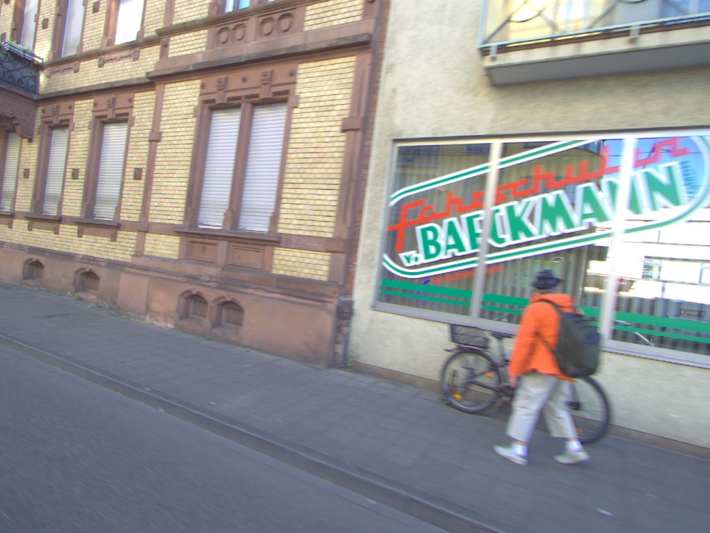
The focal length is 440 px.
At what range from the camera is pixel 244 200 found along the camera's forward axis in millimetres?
7444

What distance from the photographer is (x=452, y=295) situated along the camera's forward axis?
577 cm

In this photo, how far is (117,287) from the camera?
829cm

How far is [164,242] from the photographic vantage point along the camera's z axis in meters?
8.00

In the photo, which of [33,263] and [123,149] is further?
[33,263]

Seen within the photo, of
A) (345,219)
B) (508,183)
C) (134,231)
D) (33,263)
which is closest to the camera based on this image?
(508,183)

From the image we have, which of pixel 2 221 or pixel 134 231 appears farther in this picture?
pixel 2 221

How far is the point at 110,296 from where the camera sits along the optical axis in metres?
8.68

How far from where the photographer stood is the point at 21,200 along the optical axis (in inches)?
423

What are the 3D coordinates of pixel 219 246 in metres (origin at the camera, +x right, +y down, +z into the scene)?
(-2.32, -0.32, 7.35)

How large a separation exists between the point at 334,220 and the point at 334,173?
0.69 metres

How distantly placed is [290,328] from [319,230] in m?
1.46

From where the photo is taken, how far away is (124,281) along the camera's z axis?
26.8ft

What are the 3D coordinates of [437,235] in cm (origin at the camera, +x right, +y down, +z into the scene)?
(109, -39, 592)

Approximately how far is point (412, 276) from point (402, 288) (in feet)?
0.68

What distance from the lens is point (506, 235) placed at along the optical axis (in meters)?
5.79

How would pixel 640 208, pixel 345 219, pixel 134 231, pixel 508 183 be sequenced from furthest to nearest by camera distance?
1. pixel 134 231
2. pixel 345 219
3. pixel 508 183
4. pixel 640 208

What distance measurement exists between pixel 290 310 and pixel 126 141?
5.59 metres

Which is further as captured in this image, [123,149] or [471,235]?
[123,149]

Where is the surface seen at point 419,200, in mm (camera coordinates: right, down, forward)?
(870, -859, 6090)

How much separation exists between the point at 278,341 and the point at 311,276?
1.07 meters

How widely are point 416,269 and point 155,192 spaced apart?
5.35 meters

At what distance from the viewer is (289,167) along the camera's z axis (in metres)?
6.86
